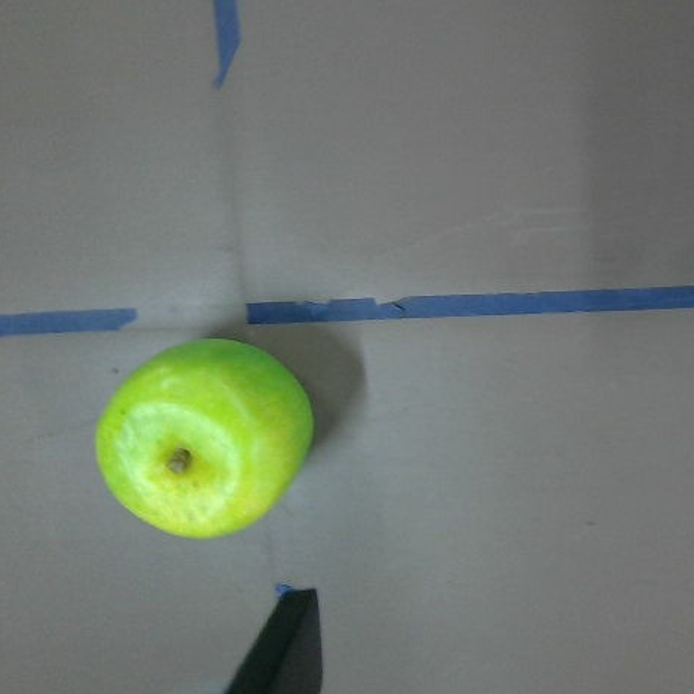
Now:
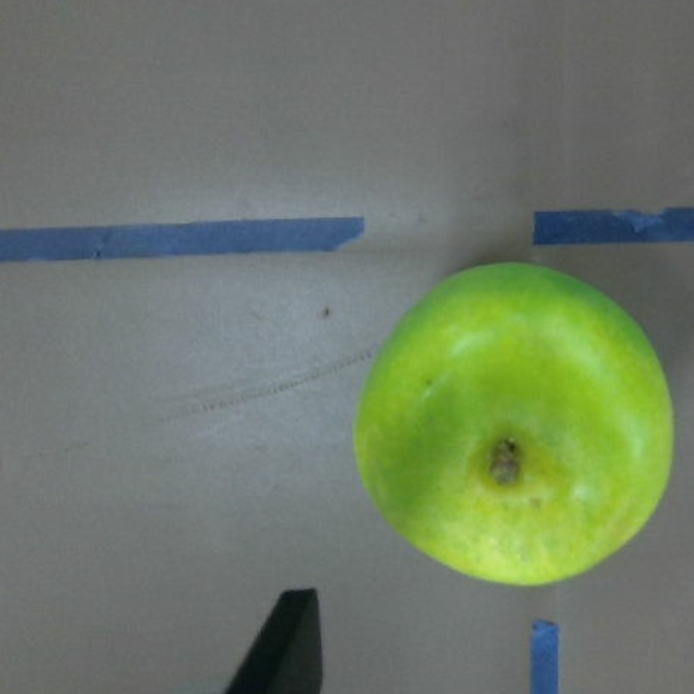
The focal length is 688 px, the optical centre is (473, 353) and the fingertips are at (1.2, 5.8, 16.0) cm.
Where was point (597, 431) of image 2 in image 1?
[229, 440]
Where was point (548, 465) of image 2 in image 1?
[202, 461]
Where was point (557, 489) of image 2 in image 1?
[207, 475]
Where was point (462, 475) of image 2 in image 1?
[152, 468]
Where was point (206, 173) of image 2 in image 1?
[32, 281]
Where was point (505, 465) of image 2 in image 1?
[177, 462]
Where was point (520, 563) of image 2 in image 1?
[189, 521]
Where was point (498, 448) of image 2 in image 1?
[174, 452]
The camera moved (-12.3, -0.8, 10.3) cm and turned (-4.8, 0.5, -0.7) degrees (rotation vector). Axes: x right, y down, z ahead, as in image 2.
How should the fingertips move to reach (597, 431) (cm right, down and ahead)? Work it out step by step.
Same point in image 1: (229, 440)
Lens distortion: small
Corrected for the turn = (229, 440) rotated by (4.8, -0.5, 0.7) degrees = (223, 379)
Shift in x = 223 − 597 = -374 px
Pixels from centre = 223 − 473 = -250 px
Depth = (focal length × move right − pixels from centre × move ahead) / shift = (688 × (-12.3) − (-250) × 10.3) / (-374) = (-8462.4 − (-2575)) / (-374) = -5887.4 / (-374) = 15.7 cm
Right of the camera = (x − centre x) × depth / focal length = (597 − 473) × 15.7 / 688 = 2.8 cm
Down from the camera = (y − centre y) × depth / focal length = (431 − 353) × 15.7 / 688 = 1.8 cm
From the fingertips = (right, down, depth) − fingertips = (2.8, 1.8, 15.7) − (1.2, 5.8, 16.0) = (1.6, -4.0, -0.3) cm
Between the fingers? no
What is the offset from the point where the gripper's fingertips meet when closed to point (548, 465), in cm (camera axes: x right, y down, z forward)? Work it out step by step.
Same point in image 1: (202, 461)
Lens distortion: small
Corrected for the turn = (202, 461) rotated by (4.8, -0.5, 0.7) degrees = (197, 400)
Shift in x = 197 − 548 = -351 px
Pixels from centre = 197 − 473 = -276 px
Depth = (focal length × move right − pixels from centre × move ahead) / shift = (688 × (-12.3) − (-276) × 10.3) / (-351) = (-8462.4 − (-2842.8)) / (-351) = -5619.6 / (-351) = 16.0 cm
Right of the camera = (x − centre x) × depth / focal length = (548 − 473) × 16.0 / 688 = 1.7 cm
Down from the camera = (y − centre y) × depth / focal length = (465 − 353) × 16.0 / 688 = 2.6 cm
From the fingertips = (right, down, depth) − fingertips = (1.7, 2.6, 16.0) − (1.2, 5.8, 16.0) = (0.5, -3.2, 0.0) cm
Between the fingers? no
